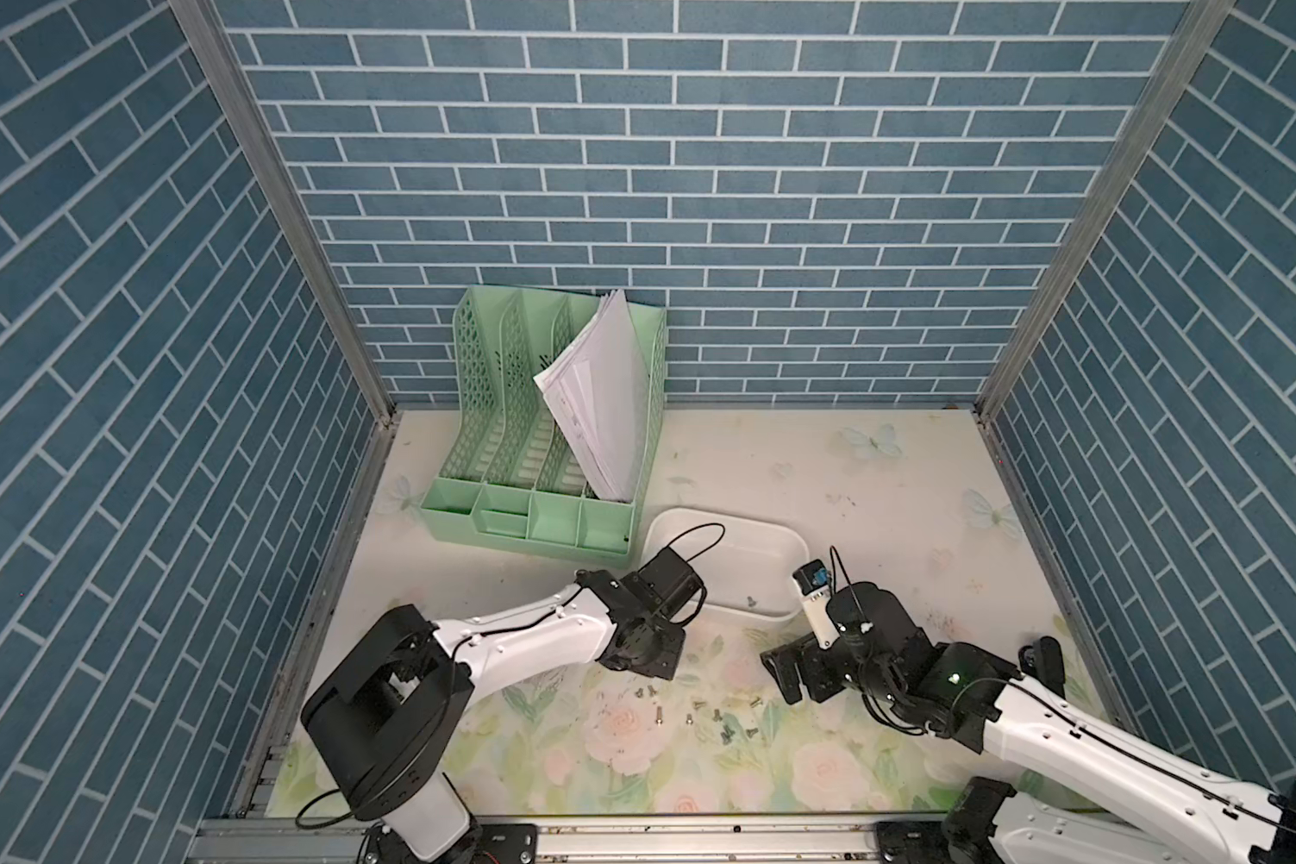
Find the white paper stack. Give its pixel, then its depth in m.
(595, 389), 0.923 m
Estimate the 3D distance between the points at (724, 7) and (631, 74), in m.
0.136
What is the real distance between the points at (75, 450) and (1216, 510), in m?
1.237
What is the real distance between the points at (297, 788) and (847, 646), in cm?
70.9
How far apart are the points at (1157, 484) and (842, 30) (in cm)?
71.7
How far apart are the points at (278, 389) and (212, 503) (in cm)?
21.1
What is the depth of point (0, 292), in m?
0.533
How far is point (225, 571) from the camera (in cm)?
81.5
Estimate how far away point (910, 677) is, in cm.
60.1
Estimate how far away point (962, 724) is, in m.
0.551
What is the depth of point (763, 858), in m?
0.766
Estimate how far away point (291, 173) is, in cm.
91.3
